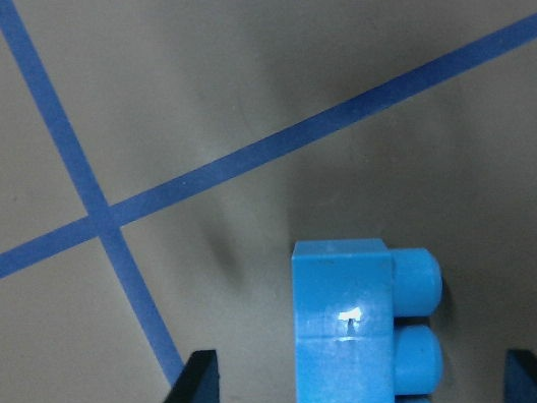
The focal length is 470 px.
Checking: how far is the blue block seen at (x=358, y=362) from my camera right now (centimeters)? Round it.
16 centimetres or so.

